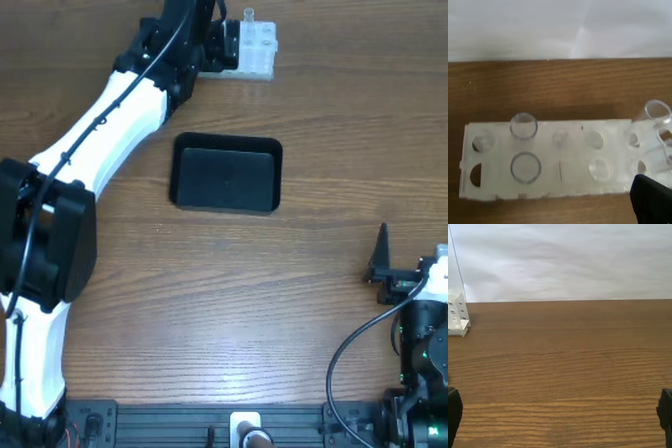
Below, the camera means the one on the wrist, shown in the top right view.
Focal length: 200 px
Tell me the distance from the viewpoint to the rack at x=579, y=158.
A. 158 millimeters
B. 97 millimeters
A
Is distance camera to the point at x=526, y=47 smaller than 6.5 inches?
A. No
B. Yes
A
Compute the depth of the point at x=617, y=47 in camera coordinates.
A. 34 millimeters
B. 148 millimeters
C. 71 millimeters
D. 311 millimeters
D
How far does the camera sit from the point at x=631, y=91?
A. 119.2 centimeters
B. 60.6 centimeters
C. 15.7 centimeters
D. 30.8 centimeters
D
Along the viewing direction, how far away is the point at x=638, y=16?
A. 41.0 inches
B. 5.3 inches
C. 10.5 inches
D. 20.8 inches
C
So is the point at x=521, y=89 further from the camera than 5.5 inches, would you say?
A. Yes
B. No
A
